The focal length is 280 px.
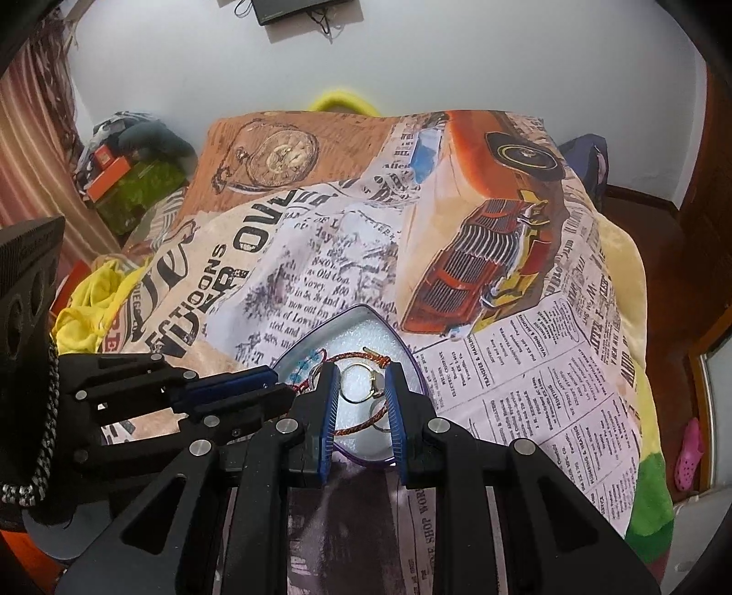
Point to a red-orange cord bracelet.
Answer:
[362, 355]

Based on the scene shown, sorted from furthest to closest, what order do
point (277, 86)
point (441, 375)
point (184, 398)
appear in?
point (277, 86)
point (441, 375)
point (184, 398)

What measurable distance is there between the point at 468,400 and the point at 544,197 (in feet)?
1.009

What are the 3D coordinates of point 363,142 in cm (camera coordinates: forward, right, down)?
(49.8, 1.1, -32.0)

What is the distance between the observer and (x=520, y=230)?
242 millimetres

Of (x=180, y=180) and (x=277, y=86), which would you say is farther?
(x=180, y=180)

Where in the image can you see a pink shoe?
(689, 458)

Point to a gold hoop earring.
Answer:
[359, 382]

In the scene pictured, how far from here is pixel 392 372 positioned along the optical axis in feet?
0.363

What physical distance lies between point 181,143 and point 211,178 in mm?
1212

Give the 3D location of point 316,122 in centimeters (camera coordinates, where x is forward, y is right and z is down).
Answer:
(52.5, -8.9, -39.6)

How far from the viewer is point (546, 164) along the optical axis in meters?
0.343

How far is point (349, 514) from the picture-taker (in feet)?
0.417

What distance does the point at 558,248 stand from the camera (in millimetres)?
220

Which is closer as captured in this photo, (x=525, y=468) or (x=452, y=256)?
(x=525, y=468)

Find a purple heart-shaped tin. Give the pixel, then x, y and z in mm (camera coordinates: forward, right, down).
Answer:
(411, 364), at (155, 31, 35)

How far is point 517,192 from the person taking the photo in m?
0.325

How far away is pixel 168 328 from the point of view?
0.758 feet

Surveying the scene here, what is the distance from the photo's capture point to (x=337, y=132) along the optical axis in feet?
1.664

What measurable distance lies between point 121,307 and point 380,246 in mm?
337

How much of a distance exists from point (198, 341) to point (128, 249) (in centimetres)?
100.0
